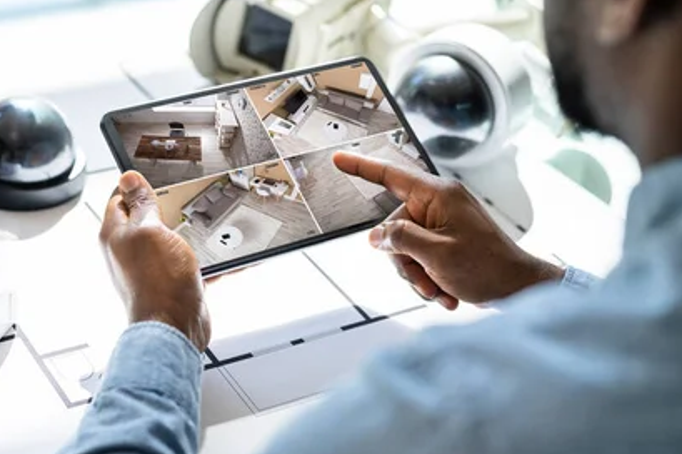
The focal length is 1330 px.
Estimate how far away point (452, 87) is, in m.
1.26
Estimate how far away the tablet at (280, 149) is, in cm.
111.6
